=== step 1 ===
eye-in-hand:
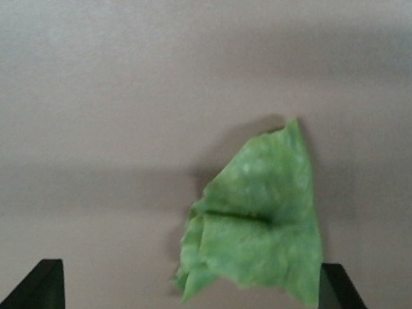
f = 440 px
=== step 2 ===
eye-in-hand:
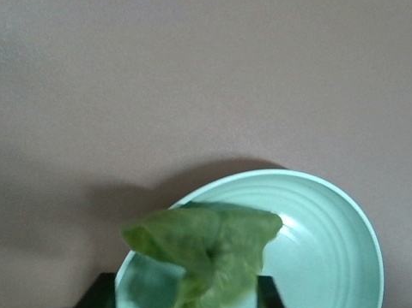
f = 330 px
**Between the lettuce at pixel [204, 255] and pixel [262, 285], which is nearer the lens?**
That's pixel [262, 285].

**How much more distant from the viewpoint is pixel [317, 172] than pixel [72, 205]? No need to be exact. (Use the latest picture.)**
5 cm more distance.

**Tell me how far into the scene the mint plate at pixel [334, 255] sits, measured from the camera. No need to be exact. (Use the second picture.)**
That's 23 cm.

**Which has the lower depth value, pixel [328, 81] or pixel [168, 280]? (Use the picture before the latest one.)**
Pixel [328, 81], I think.

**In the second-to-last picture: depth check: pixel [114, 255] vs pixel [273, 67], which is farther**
Pixel [114, 255].

